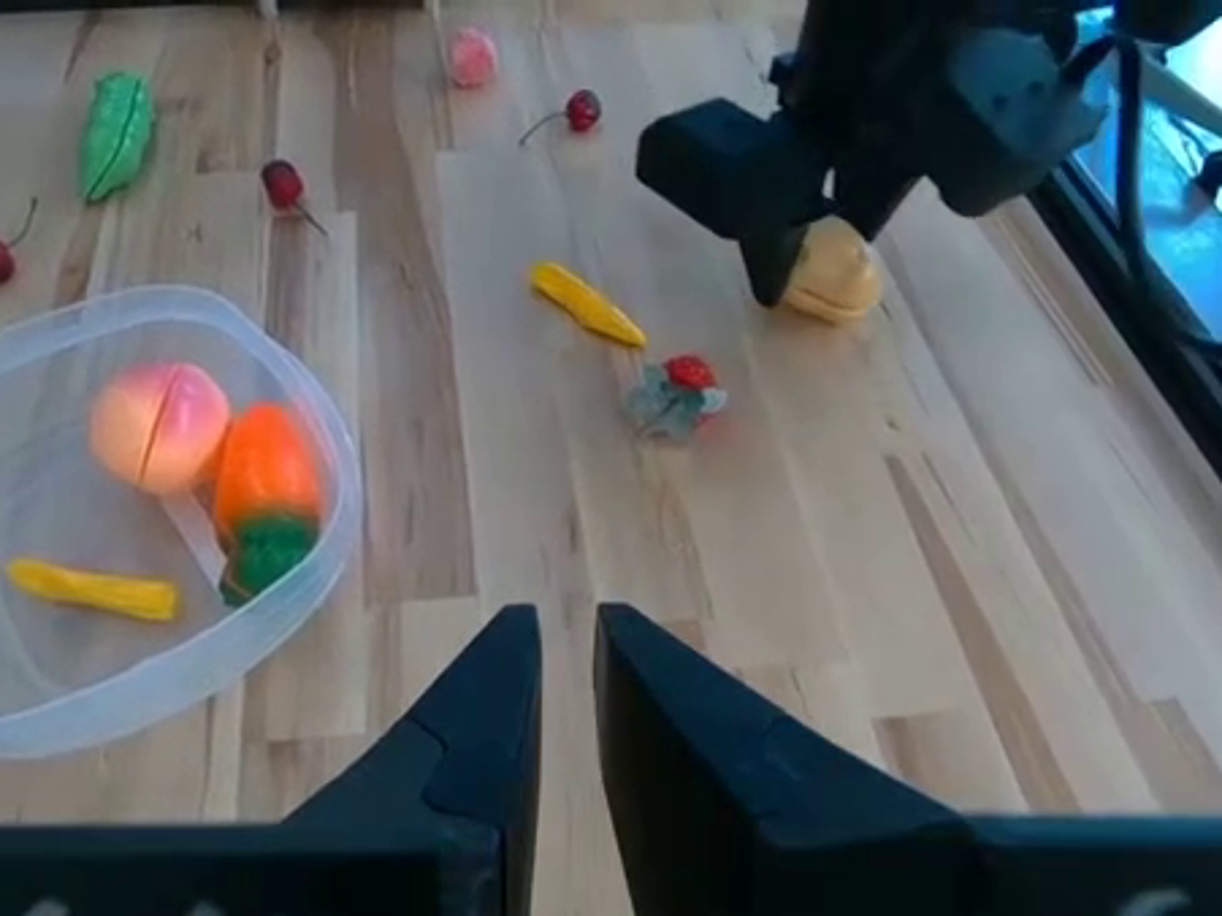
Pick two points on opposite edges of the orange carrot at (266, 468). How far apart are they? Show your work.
True span ~ 3.8 cm
Edges: (215, 481), (315, 457)
Span in the image = sqrt((315 - 215)**2 + (481 - 457)**2) = 103 px
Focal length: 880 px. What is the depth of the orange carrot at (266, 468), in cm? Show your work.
Distance = focal length * true span / span in the image = 880 * 3.8 / 103 = 32.5 cm
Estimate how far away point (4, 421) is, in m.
0.38
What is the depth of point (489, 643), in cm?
9.2
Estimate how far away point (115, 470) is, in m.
0.33
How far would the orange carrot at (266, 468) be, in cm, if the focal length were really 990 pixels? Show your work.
Distance = focal length * true span / span in the image = 990 * 3.8 / 103 = 36.5 cm
